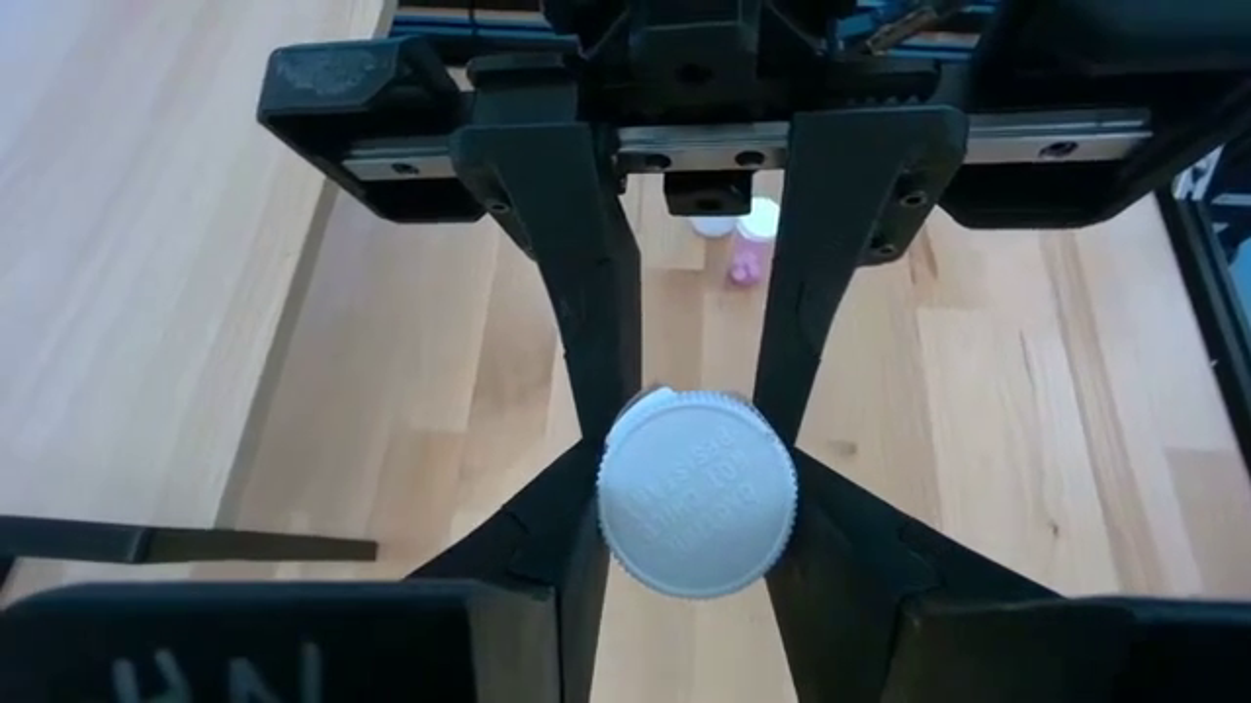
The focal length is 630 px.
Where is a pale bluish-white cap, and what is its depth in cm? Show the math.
Position in the image: (696, 467)
Opposite edges: (697, 391), (697, 596)
Apparent size = 596 - 391 = 205 px
True size ≈ 2.8 cm
Depth = focal length × true size / apparent size = 630 × 2.8 / 205 = 8.6 cm
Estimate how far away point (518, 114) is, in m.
0.122
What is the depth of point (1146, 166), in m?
0.124
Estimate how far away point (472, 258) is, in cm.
43.4
